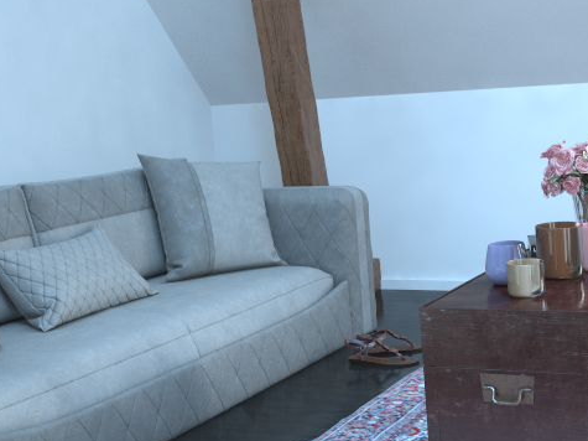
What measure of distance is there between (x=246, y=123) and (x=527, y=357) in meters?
3.38

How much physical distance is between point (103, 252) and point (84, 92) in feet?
4.56

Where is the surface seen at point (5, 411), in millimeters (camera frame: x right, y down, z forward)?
(-719, 479, 2863)

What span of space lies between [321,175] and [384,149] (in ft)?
1.66

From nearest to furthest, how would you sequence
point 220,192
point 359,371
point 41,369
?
point 41,369 → point 359,371 → point 220,192

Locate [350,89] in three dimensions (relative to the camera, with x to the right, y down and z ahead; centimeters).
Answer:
(28, -63, 531)

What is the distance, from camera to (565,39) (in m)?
4.60

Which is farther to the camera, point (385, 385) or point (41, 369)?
point (385, 385)

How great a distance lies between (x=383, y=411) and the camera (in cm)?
343

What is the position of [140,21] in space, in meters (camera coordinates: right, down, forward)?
(-0.72, -0.94, 5.28)

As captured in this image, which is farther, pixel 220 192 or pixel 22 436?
pixel 220 192

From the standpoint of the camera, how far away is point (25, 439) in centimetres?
285

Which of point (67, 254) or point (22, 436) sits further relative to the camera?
point (67, 254)

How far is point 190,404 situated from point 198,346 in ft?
0.65

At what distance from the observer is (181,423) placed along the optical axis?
340 cm

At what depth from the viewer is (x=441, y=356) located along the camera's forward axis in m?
2.60

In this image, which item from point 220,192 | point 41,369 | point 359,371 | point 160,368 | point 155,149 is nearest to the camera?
point 41,369

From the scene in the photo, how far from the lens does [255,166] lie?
4445mm

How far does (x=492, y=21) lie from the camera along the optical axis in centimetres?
467

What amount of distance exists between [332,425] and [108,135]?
7.27 feet

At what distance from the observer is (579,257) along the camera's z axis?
9.13 feet

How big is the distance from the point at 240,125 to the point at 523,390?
11.2 ft

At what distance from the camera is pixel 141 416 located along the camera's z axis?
3228 mm
